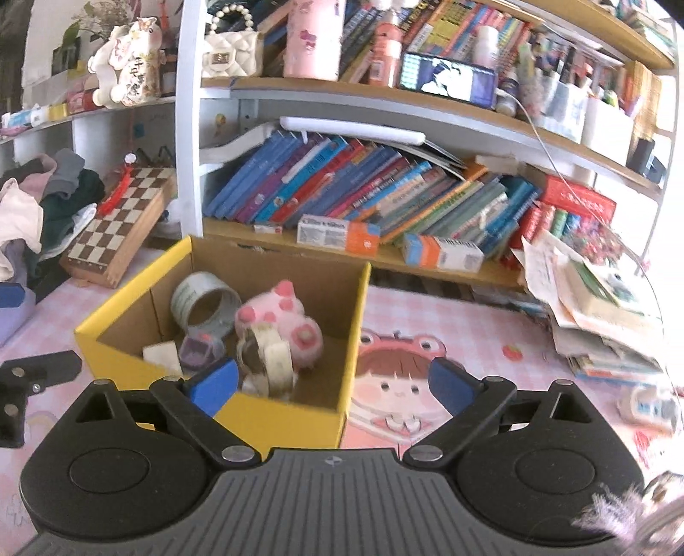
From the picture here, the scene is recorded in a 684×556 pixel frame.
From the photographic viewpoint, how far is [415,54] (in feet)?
1.302

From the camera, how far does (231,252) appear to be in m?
0.386

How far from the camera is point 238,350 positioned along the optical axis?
304 mm

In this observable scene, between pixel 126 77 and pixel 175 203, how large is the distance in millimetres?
294

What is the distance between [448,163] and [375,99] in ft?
0.585

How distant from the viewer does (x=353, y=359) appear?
9.06 inches

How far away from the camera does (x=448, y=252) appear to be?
0.538m

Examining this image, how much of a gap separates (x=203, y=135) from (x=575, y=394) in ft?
2.197

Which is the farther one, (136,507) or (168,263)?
(168,263)

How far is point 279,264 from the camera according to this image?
15.02 inches

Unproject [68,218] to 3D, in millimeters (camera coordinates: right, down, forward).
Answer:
(-534, -135, 471)

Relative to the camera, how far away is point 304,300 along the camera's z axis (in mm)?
396

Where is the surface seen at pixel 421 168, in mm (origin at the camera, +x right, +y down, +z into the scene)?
(157, -205, 519)

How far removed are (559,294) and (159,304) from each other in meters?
0.555

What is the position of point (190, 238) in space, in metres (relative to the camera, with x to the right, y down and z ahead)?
(-0.185, -0.061, 0.387)

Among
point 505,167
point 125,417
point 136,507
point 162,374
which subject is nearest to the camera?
point 136,507

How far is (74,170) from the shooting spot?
49.4 cm

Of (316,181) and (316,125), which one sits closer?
(316,125)

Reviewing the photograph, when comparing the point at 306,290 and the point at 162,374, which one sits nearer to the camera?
the point at 162,374

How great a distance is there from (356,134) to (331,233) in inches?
7.31

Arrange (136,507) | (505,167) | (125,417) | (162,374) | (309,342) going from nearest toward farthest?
(136,507), (125,417), (162,374), (309,342), (505,167)

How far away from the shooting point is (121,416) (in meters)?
0.061
